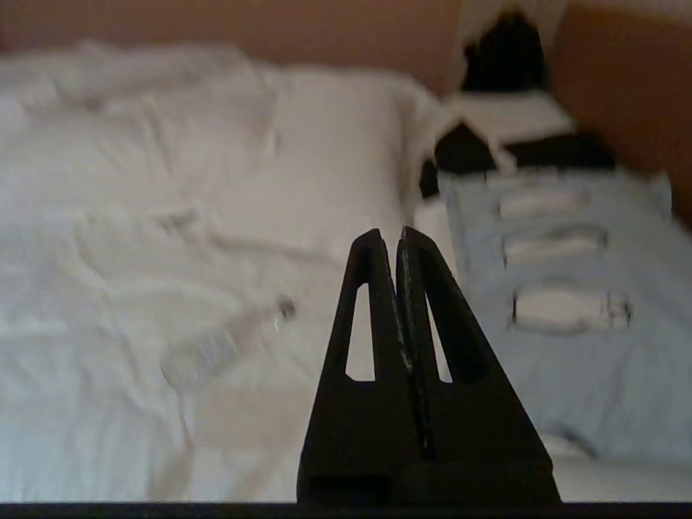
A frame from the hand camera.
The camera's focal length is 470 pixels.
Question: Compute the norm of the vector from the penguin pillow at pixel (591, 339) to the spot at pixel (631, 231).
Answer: 0.178 metres

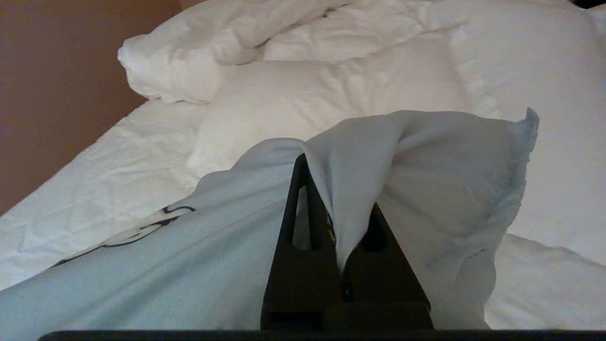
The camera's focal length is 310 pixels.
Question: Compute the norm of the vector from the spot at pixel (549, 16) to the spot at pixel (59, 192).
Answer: 1.376 metres

